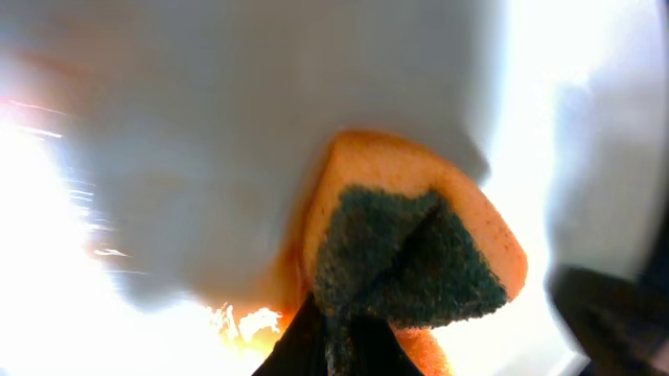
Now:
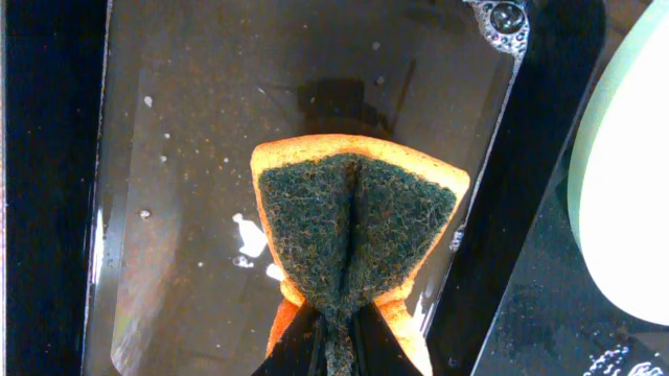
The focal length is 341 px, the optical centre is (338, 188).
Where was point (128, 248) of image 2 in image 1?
out of view
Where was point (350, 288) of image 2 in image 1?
moved
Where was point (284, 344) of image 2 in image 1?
on the gripper
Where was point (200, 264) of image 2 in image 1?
out of view
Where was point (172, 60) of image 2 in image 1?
out of view
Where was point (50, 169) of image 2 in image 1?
out of view
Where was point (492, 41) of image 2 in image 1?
out of view
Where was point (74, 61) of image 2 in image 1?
out of view
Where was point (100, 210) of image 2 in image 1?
out of view
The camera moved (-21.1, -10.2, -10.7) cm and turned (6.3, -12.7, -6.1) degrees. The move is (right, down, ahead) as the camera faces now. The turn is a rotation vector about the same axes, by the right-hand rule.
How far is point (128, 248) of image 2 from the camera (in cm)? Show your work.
Match in image 1: out of view, so can't triangulate
Depth ≈ 16.2 cm
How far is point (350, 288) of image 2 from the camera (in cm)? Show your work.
Match in image 1: it moved, so can't triangulate
Depth ≈ 8.2 cm
